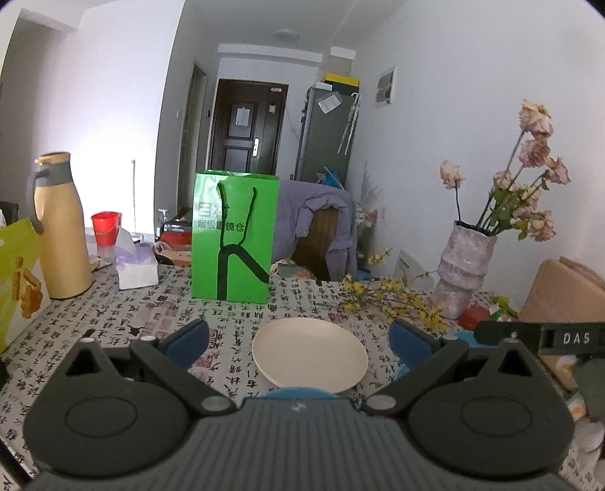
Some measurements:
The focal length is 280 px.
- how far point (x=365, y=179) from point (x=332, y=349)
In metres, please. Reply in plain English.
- About 2.25 meters apart.
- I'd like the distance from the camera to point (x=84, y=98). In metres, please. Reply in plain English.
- Maybe 2.03 meters.
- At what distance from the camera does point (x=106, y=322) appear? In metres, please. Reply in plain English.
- It's about 0.46 meters away.
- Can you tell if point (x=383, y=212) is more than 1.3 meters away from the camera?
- Yes.
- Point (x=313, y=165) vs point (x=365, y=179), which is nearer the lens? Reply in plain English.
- That would be point (x=365, y=179).
